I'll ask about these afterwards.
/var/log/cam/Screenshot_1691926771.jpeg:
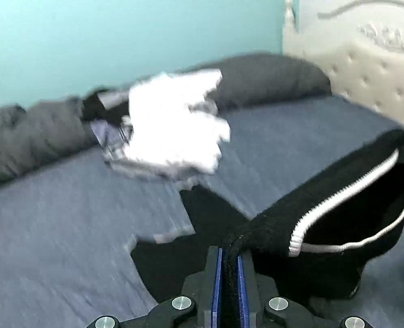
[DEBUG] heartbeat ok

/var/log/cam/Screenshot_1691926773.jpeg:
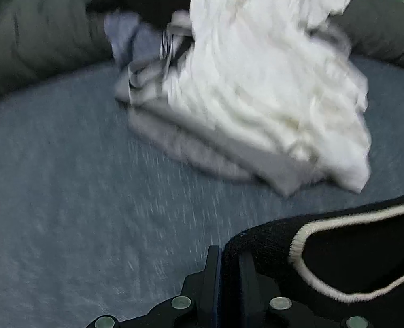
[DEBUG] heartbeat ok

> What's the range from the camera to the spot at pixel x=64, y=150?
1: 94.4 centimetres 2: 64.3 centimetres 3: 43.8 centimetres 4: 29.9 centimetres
4
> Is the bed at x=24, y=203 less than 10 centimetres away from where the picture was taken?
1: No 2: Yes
1
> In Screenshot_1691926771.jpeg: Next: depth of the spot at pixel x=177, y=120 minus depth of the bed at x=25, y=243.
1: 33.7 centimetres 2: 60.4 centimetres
1
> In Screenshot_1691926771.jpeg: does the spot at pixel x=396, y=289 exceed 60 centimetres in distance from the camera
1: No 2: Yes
1
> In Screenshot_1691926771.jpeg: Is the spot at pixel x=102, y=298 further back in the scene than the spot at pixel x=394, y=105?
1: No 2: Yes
1
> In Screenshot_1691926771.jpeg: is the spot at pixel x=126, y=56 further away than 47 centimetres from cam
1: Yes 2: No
1
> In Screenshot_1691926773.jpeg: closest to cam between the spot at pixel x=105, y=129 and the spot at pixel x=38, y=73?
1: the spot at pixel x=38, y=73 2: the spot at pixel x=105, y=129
2
